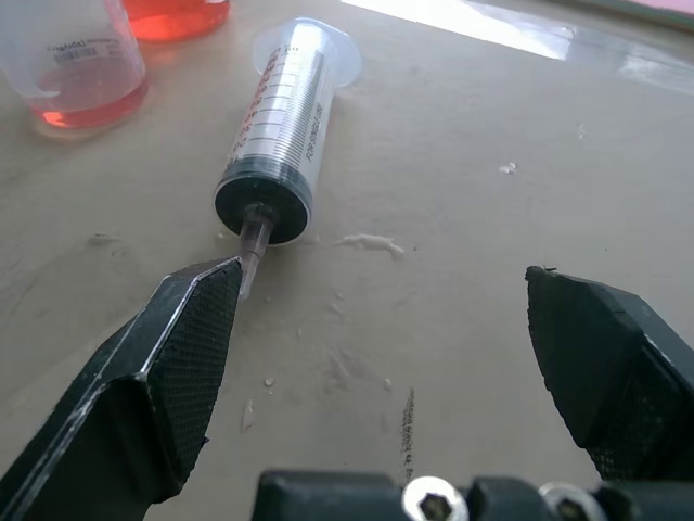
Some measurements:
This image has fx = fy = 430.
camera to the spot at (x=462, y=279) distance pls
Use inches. About 6.4in.
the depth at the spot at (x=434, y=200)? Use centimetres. It's roughly 19.1cm from the lens.
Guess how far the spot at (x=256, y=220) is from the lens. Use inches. It's roughly 6.1in from the lens.
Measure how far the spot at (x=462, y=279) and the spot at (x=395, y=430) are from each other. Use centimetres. roughly 6.2cm
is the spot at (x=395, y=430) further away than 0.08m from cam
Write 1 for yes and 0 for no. 1
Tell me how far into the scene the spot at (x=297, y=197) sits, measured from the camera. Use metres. I'd say 0.156m.
